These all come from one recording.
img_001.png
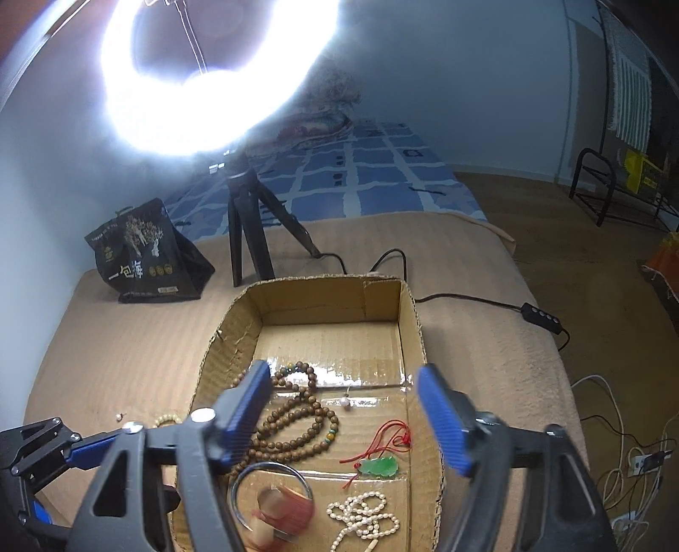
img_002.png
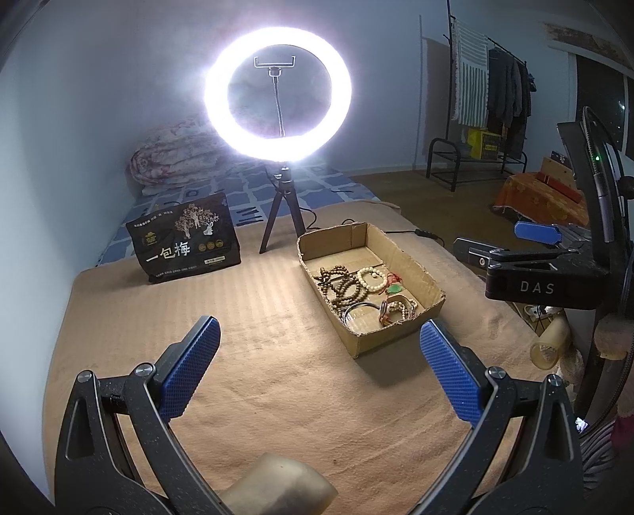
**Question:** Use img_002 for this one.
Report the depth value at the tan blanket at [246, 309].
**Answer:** Roughly 41.6 cm from the viewpoint.

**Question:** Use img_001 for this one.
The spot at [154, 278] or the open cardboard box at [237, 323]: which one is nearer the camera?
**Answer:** The open cardboard box at [237, 323], I think.

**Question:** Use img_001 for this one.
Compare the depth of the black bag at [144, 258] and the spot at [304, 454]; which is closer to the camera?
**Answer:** It looks like the spot at [304, 454] is nearer.

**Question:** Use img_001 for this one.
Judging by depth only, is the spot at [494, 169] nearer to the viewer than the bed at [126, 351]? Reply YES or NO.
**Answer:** NO

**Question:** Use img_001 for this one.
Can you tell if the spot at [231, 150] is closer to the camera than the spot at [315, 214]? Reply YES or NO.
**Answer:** YES

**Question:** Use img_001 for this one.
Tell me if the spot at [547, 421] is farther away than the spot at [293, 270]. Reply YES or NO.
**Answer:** NO

